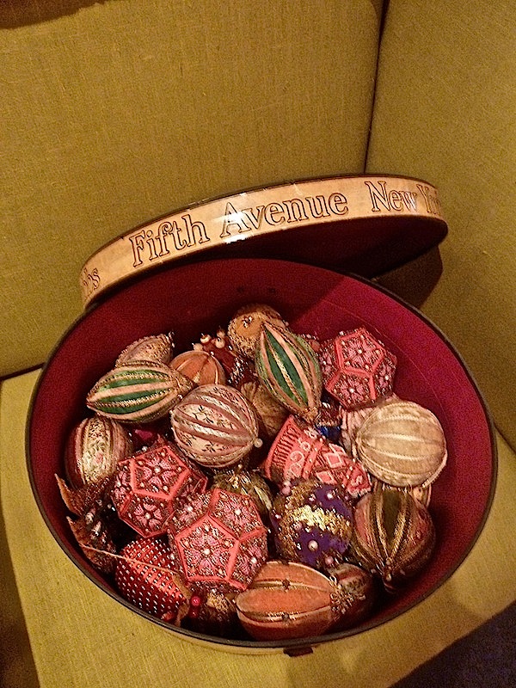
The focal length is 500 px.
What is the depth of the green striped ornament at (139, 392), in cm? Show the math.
Edges: (91, 388), (193, 388)
Actual size ≈ 9.4 cm
Size in the image = 193 - 91 = 102 px
Depth = focal length × actual size / size in the image = 500 × 9.4 / 102 = 46.1 cm
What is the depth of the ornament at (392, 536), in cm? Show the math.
Edges: (357, 503), (425, 565)
Actual size ≈ 7.2 cm
Size in the image = √((425 - 357)² + (565 - 503)²) = 92 px
Depth = focal length × actual size / size in the image = 500 × 7.2 / 92 = 39.1 cm
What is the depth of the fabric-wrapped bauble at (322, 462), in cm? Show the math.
Edges: (277, 434), (370, 491)
Actual size ≈ 9.4 cm
Size in the image = √((370 - 277)² + (491 - 434)²) = 109 px
Depth = focal length × actual size / size in the image = 500 × 9.4 / 109 = 43.1 cm
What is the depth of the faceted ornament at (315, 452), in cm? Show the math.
Edges: (276, 435), (368, 492)
Actual size ≈ 9.3 cm
Size in the image = √((368 - 276)² + (492 - 435)²) = 108 px
Depth = focal length × actual size / size in the image = 500 × 9.3 / 108 = 43.1 cm
